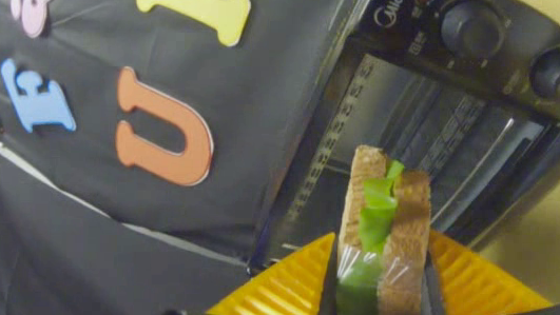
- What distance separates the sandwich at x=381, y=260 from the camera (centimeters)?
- 11.1 centimeters
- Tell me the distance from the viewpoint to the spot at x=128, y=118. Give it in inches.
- 32.0 inches
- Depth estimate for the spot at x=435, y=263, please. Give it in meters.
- 0.107 meters
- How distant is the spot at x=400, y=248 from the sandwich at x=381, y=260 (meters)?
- 0.008 meters
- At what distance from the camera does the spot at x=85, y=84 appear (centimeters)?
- 78.9 centimeters
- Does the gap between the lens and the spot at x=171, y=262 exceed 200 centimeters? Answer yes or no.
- no
